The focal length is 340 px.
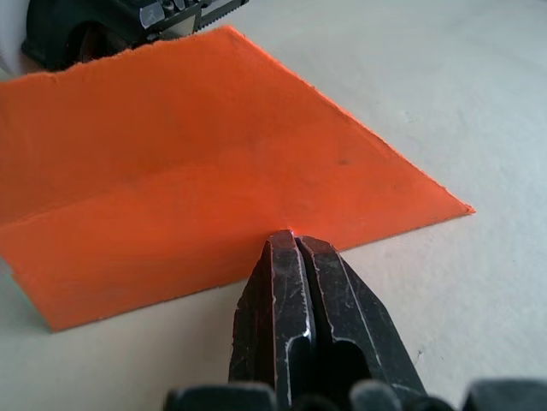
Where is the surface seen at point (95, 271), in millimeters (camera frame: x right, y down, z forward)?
(-54, 21, 101)

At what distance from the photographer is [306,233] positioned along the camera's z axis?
105 mm

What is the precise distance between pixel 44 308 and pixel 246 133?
0.09 metres

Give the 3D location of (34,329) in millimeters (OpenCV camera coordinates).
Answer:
(-81, 43, 112)

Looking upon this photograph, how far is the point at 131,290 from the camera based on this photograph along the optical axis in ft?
0.35

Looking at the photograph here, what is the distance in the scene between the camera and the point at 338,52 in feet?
0.60

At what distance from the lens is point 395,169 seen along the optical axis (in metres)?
0.10

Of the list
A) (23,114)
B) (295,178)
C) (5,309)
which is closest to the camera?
(23,114)

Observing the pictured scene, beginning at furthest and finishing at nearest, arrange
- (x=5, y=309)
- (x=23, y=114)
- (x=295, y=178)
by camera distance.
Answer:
(x=5, y=309)
(x=295, y=178)
(x=23, y=114)

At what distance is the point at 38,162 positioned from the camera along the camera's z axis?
3.23 inches

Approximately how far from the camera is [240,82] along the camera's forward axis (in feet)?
0.26

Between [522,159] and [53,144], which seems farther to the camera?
[522,159]

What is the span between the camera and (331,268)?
0.244 ft

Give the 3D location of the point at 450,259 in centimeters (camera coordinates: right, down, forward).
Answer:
(5.7, 1.8, 10.7)

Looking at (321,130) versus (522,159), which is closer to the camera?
(321,130)

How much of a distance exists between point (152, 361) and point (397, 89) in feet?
0.49

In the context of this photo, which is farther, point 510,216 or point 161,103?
point 510,216

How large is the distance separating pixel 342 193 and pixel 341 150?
14mm

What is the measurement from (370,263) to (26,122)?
0.10 metres

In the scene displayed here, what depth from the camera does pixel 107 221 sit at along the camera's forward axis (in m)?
0.09

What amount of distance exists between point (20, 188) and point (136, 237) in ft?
0.10

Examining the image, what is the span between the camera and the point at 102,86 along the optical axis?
73 millimetres
